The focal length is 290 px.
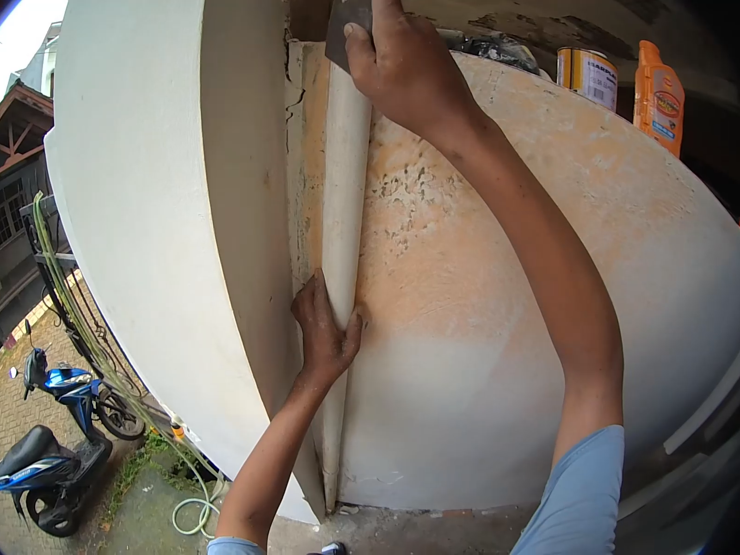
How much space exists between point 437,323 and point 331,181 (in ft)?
0.804

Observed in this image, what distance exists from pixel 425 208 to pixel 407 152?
0.065 metres

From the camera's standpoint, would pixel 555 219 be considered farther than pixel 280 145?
No

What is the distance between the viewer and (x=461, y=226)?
308mm

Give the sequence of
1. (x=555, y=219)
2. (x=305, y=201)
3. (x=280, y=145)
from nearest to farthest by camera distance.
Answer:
1. (x=555, y=219)
2. (x=280, y=145)
3. (x=305, y=201)

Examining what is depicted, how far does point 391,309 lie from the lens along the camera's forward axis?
387 millimetres

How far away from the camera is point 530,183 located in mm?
158

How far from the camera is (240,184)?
213 mm

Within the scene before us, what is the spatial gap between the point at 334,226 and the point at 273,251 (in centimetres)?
8.0

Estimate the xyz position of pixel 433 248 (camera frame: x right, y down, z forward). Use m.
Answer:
(0.075, -0.035, 0.329)

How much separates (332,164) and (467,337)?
305 millimetres

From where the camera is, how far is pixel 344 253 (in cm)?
29.7

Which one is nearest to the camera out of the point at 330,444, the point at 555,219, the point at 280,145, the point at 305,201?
the point at 555,219

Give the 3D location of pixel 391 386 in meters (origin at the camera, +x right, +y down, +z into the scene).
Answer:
(0.040, 0.194, 0.482)

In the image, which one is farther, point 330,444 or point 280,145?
point 330,444

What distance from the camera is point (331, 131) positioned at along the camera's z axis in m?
0.234

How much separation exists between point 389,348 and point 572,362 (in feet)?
0.927

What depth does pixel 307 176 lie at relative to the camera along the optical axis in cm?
29.9

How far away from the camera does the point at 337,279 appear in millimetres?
314

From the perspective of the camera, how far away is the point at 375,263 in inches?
13.76

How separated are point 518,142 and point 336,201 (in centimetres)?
20.4

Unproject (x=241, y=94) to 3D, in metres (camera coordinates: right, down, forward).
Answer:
(-0.102, -0.154, 0.182)

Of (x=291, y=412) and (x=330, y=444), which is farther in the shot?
(x=330, y=444)
